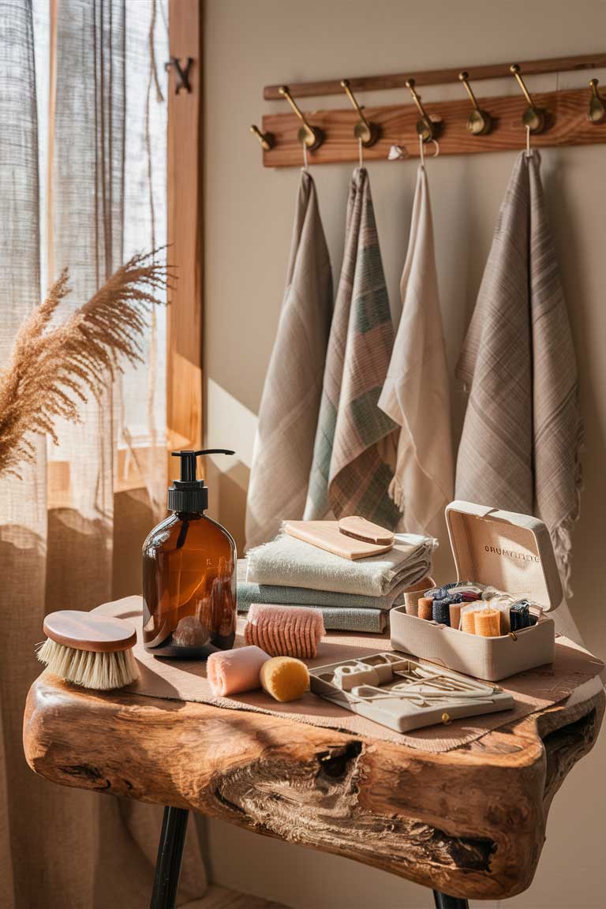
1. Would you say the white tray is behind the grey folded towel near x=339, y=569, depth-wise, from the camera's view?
nope
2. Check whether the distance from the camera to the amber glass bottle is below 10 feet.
yep
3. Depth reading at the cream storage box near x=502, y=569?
4.7 feet
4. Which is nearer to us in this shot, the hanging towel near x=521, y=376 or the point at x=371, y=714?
the point at x=371, y=714
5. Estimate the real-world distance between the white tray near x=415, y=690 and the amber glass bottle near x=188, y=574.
0.8 feet
